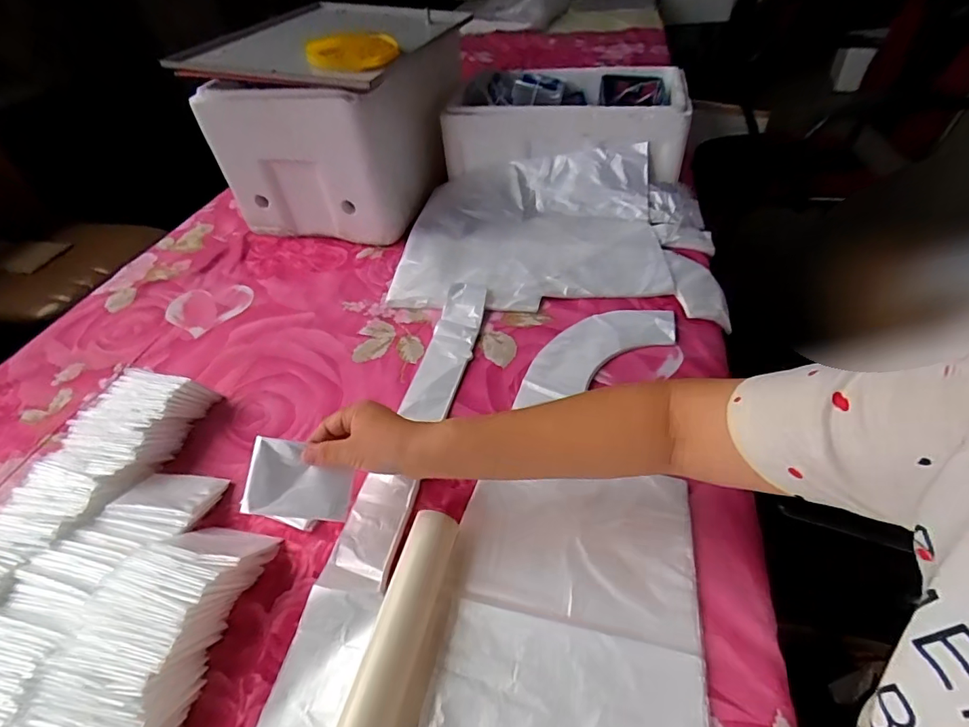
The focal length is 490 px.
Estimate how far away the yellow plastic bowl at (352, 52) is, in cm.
70.6
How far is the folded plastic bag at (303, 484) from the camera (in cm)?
41.1
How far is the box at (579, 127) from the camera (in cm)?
89.4
